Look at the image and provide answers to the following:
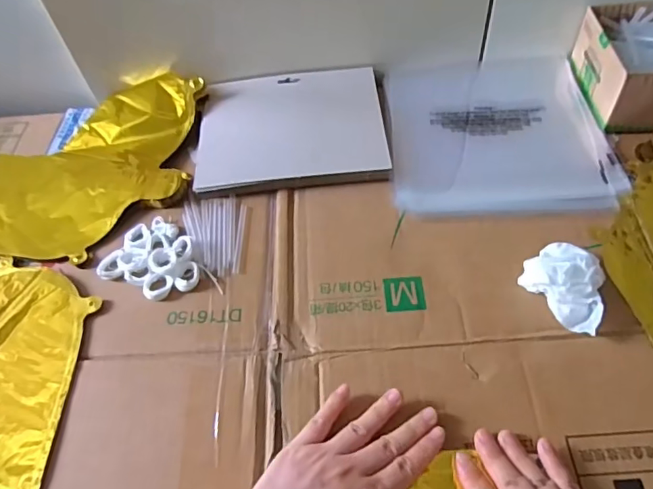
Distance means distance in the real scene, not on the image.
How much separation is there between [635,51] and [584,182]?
145mm

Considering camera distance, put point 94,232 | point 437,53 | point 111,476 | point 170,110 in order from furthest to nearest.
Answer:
1. point 437,53
2. point 170,110
3. point 94,232
4. point 111,476

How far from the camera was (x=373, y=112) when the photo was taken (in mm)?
562

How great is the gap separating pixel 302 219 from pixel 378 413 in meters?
0.204

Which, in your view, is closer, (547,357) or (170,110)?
(547,357)

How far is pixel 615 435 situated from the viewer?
371mm

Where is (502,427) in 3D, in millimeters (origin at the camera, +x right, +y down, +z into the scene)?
(128, 133, 380)

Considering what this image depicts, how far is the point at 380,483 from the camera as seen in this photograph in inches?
13.44

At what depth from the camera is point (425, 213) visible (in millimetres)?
498

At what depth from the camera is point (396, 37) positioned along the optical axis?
654 millimetres

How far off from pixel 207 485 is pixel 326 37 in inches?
20.28

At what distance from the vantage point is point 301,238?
19.36 inches

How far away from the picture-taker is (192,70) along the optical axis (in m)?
0.591

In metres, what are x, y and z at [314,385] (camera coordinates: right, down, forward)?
(-0.009, 0.110, 0.409)

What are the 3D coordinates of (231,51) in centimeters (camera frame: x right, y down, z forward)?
(-11.1, -22.5, 61.0)

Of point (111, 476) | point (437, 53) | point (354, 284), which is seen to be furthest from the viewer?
point (437, 53)

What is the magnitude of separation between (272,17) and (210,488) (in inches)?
20.71

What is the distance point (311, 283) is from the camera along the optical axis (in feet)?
1.514

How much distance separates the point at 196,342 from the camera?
43.5cm

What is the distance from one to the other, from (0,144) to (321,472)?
0.537m

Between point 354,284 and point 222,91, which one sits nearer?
point 354,284

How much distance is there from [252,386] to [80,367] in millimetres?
145

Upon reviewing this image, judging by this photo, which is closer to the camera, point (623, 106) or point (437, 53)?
point (623, 106)
